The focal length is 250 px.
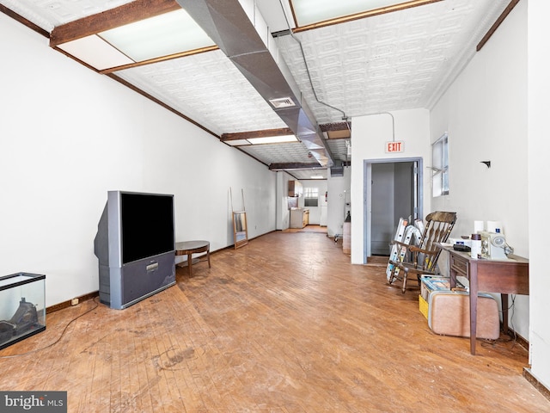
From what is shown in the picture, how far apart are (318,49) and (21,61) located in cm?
318

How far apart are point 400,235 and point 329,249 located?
306cm

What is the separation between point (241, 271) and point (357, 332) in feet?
9.02

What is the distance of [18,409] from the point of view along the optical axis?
1.53 metres

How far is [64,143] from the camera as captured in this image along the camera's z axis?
2980mm

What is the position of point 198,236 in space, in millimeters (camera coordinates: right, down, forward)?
(-1722, 671, 5656)

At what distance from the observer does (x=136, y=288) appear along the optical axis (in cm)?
320

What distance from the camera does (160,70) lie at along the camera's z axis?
3.53 m

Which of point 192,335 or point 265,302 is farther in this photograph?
point 265,302

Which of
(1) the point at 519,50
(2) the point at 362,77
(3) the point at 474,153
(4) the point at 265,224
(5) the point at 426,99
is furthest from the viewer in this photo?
(4) the point at 265,224

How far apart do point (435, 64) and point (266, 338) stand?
3928 mm

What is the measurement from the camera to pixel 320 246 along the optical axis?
304 inches

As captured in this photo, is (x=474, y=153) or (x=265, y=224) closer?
(x=474, y=153)

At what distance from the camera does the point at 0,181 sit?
2428 millimetres

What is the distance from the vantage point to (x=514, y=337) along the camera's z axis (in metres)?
2.24

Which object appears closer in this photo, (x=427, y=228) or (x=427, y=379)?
(x=427, y=379)

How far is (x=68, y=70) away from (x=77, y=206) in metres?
1.64

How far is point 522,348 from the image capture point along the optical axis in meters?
2.12

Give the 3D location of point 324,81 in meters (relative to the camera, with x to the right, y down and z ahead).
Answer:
(0.74, -1.86, 3.72)

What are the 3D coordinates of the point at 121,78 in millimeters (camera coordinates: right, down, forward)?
(-2280, -1897, 3713)

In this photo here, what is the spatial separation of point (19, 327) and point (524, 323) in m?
4.51

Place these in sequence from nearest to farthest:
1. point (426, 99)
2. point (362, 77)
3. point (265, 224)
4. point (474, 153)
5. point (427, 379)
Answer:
point (427, 379) < point (474, 153) < point (362, 77) < point (426, 99) < point (265, 224)

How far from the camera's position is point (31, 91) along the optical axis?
2.67m
